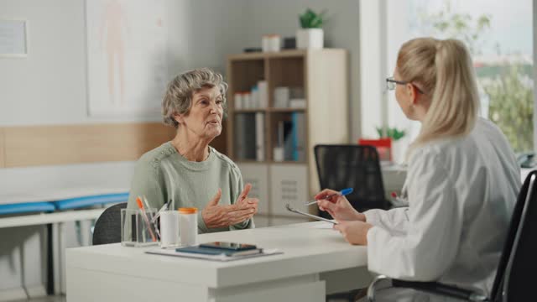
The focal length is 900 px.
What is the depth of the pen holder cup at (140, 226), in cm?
262.9
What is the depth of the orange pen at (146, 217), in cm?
264.3
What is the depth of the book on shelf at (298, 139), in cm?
633.2
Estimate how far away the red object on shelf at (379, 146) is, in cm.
615.2
